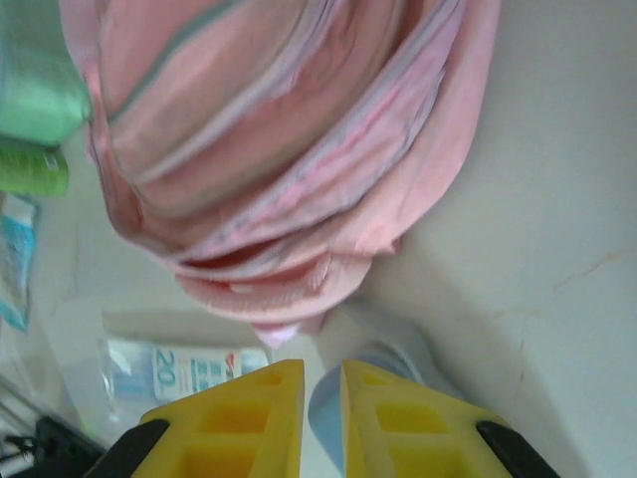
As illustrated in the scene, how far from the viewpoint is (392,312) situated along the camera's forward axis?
0.801 feet

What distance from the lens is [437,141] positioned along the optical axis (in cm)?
19.0

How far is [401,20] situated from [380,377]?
15.7 centimetres

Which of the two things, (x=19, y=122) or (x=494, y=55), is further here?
(x=19, y=122)

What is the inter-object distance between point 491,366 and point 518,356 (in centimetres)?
1.5

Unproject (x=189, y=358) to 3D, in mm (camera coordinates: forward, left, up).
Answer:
(330, 108, -101)

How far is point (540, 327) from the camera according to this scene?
202 millimetres

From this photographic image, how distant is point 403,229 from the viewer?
0.704 feet

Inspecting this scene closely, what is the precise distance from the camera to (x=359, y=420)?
6.4 centimetres

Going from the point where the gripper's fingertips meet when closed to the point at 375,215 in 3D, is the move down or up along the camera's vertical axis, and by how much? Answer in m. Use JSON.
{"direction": "up", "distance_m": 0.045}

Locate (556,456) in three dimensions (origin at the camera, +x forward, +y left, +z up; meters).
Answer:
(0.197, -0.122, -0.111)

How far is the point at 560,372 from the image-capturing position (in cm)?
19.7

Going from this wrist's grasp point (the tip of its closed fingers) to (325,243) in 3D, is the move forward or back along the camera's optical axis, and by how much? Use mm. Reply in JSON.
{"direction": "forward", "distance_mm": 104}

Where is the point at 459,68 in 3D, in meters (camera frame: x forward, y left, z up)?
(0.179, -0.066, 0.079)

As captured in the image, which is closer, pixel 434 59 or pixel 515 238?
pixel 434 59

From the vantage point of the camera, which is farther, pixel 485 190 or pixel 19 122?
pixel 19 122

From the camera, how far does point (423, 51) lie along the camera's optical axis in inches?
6.42

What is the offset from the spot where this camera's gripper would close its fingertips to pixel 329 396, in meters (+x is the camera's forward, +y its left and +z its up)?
(0.134, -0.006, -0.059)

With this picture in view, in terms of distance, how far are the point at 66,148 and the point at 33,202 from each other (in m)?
0.099

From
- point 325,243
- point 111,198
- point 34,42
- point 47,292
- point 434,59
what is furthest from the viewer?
point 47,292

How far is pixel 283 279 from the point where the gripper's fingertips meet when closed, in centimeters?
12.1

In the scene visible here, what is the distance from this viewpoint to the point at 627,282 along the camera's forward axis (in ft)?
0.602

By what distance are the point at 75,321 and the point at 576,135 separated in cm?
50.6

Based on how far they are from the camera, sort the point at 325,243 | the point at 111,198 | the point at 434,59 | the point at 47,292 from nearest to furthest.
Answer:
1. the point at 434,59
2. the point at 325,243
3. the point at 111,198
4. the point at 47,292

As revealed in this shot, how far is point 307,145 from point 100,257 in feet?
1.098

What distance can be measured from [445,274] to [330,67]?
13.0 cm

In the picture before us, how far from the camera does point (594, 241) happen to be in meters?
0.190
